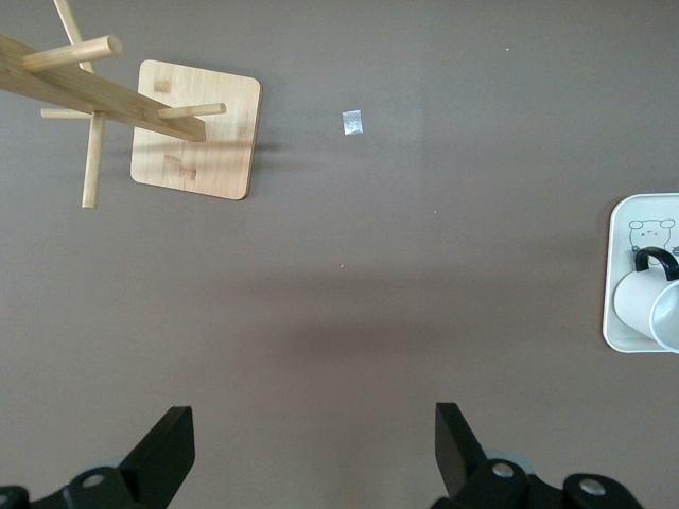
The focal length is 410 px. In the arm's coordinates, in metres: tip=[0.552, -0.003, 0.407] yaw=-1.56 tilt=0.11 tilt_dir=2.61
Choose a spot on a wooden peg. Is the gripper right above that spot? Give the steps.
Wooden peg: at (104, 47)
Going straight down, the gripper lands at: (351, 250)
Gap right in the image ≈ -0.120 m
Gap up in the image ≈ 0.167 m
Image right, in the arm's axes = (cos(yaw), sin(yaw)) = (cos(-1.56), sin(-1.56)) = (0.011, -1.000)
Image up, in the arm's axes = (-sin(yaw), cos(yaw)) = (1.000, 0.011)
Move = gap right × image right + gap up × image up = -0.120 × (0.011, -1.000) + 0.167 × (1.000, 0.011) = (0.166, 0.122) m
Goal = tip + move = (0.552, -0.003) + (0.166, 0.122) = (0.718, 0.119) m
Length of the move = √(0.166² + 0.122²) = 0.206 m
Lined up (within 0.02 m)? 0.206 ≥ 0.02, so no
